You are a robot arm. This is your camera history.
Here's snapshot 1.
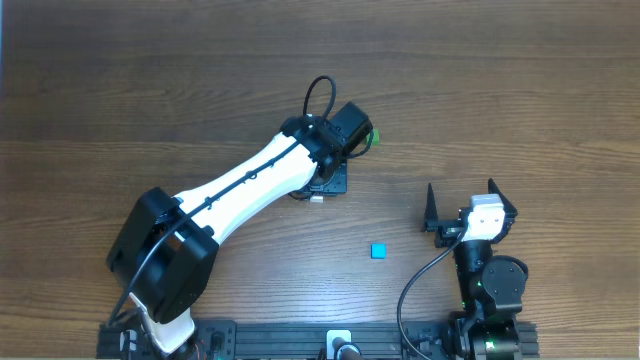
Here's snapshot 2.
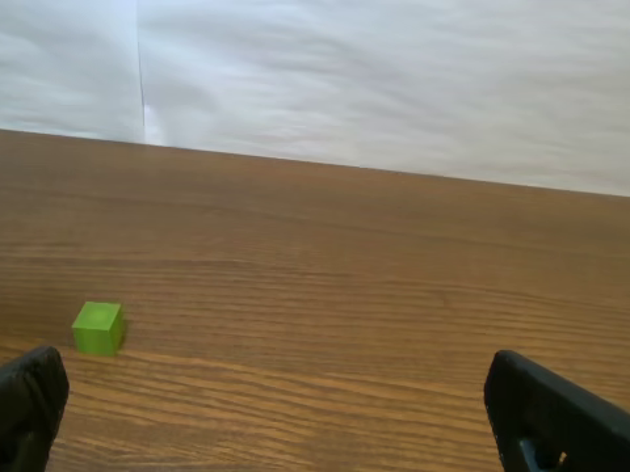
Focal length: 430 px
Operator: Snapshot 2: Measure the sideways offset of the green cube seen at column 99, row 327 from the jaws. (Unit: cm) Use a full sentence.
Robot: Lining my fingers up with the green cube seen at column 99, row 327 takes a sideways move of 12.5 centimetres left.
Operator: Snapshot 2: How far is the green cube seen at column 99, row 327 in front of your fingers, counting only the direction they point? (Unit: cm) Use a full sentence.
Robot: The gripper's remaining advance to be level with the green cube seen at column 99, row 327 is 15.9 centimetres.
